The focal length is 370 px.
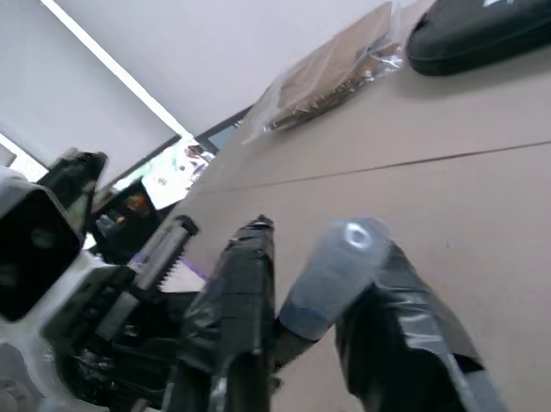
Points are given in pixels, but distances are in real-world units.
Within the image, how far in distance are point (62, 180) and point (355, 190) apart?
243mm

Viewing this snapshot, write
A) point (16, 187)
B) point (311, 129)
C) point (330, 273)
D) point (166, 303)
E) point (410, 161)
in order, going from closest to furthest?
point (330, 273), point (16, 187), point (166, 303), point (410, 161), point (311, 129)

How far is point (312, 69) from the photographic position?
1.811ft

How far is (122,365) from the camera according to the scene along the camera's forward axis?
140mm

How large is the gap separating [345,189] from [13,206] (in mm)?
274

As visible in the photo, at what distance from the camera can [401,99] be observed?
15.39 inches

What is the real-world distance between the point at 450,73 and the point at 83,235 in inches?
13.60

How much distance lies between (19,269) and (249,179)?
1.378ft

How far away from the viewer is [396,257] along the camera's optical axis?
7.5 centimetres

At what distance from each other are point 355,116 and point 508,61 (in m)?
0.16

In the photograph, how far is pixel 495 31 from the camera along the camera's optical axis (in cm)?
30.5

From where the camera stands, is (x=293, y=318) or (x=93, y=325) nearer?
(x=293, y=318)

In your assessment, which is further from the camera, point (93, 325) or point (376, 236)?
point (93, 325)

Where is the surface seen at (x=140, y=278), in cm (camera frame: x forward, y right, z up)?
(16.2, -6.0, -3.2)

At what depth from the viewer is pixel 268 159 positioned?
0.55 metres

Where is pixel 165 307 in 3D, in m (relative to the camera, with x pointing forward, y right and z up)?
(0.165, -0.050, -0.046)

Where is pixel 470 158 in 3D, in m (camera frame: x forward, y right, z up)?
(0.268, 0.139, 0.034)

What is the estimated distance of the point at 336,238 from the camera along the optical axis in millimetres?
69

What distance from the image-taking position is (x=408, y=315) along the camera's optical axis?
0.06 metres

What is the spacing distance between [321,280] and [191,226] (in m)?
0.12

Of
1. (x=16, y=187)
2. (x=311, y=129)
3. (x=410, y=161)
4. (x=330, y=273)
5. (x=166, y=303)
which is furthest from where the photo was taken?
(x=311, y=129)

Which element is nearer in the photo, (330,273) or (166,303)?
(330,273)

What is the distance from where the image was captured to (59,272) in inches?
5.54
